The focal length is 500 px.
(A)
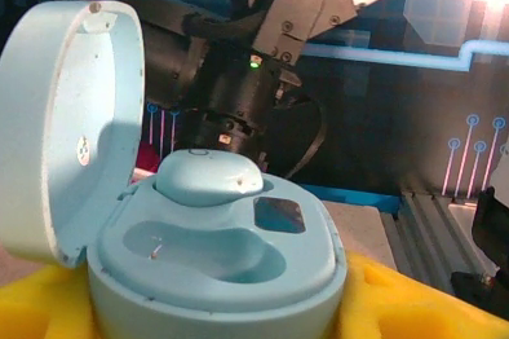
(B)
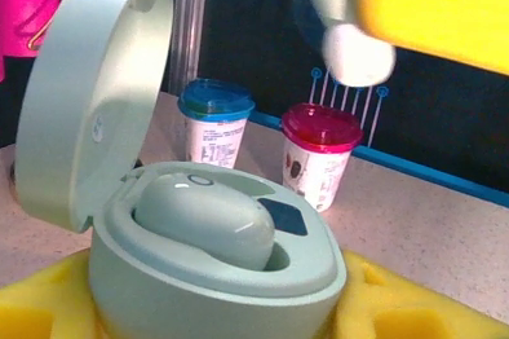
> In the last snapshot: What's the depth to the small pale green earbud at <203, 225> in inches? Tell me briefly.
Around 2.7 inches.
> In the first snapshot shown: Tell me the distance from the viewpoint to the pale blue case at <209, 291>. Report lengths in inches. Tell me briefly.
2.4 inches or so.
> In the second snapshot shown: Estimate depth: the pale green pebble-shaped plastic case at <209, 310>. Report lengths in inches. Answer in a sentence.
That's 2.3 inches.
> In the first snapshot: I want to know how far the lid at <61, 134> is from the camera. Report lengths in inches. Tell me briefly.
Depth: 3.2 inches.
